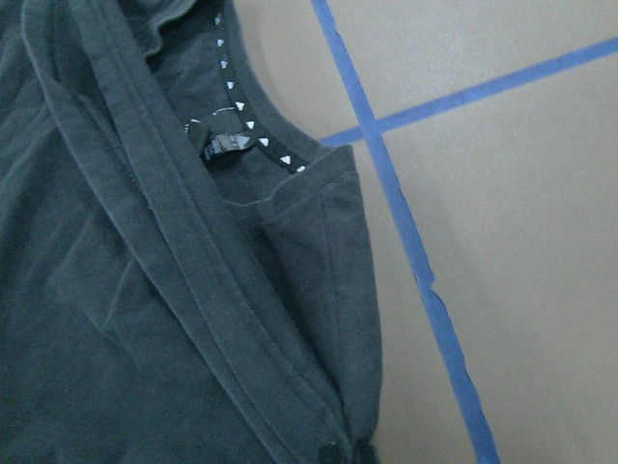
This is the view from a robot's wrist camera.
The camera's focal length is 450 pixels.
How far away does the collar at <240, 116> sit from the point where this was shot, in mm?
269 mm

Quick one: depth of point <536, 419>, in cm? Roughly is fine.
19 cm

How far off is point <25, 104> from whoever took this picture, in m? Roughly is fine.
0.28 m

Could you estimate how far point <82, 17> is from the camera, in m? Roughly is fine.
0.26 m

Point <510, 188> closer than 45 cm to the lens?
Yes

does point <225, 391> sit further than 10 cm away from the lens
Yes

